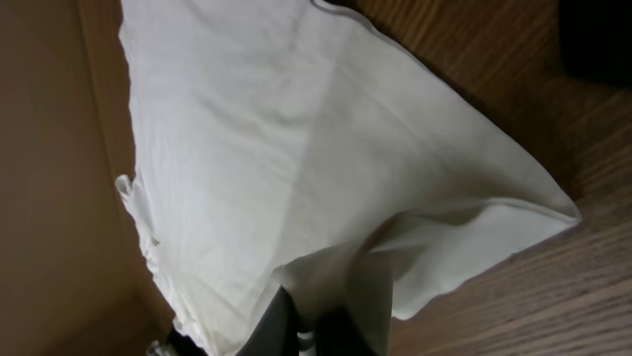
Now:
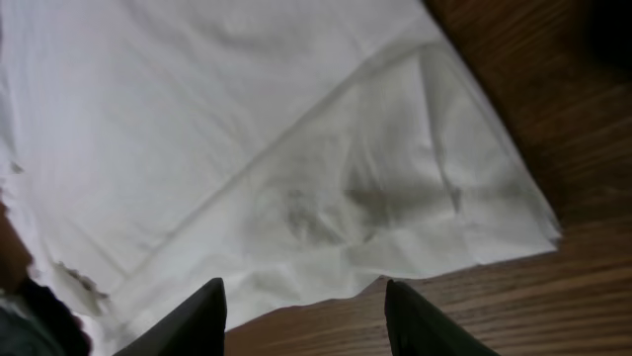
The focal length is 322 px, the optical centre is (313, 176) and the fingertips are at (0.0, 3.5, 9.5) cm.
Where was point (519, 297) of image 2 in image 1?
[596, 300]
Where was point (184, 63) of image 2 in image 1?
[258, 144]
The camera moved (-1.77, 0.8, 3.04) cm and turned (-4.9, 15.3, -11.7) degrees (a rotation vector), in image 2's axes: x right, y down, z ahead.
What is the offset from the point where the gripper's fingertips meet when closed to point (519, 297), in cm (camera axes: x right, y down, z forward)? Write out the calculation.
Match in image 1: (596, 300)
Lens distortion: small
With the camera's turn undone = (596, 300) rotated by (4.9, -15.3, 11.7) degrees = (444, 290)
Shift in x = 444 - 519 = -75 px
Pixels from centre = 444 - 313 = 131 px
Depth = (focal length × move right - pixels from centre × move ahead) / shift = (322 × (-1.77) - 131 × 3.04) / (-75) = (-569.94 - 398.24) / (-75) = -968.18 / (-75) = 12.9 cm
Right of the camera ≈ 8.4 cm
Down from the camera ≈ 4.9 cm
Offset = (right, down, depth) - fingertips = (8.4, 4.9, 12.9) - (0.0, 3.5, 9.5) = (8.4, 1.4, 3.4) cm
If I closed now, would that point be between the fingertips? no
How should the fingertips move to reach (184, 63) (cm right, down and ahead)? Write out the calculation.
Match in image 1: (258, 144)
Lens distortion: small
With the camera's turn undone = (258, 144) rotated by (4.9, -15.3, 11.7) degrees = (174, 91)
Shift in y = 91 - 63 = 28 px
Pixels from centre = 91 - 176 = -85 px
Depth = (focal length × move down - pixels from centre × move ahead) / shift = (322 × 0.8 - (-85) × 3.04) / 28 = (257.6 - (-258.4)) / 28 = 516 / 28 = 18.4 cm
Right of the camera = (x - centre x) × depth / focal length = (184 - 313) × 18.4 / 322 = -7.4 cm
Down from the camera = (y - centre y) × depth / focal length = (63 - 176) × 18.4 / 322 = -6.5 cm
Offset = (right, down, depth) - fingertips = (-7.4, -6.5, 18.4) - (0.0, 3.5, 9.5) = (-7.4, -10.0, 8.9) cm
If I closed now, would that point be between the fingertips? no
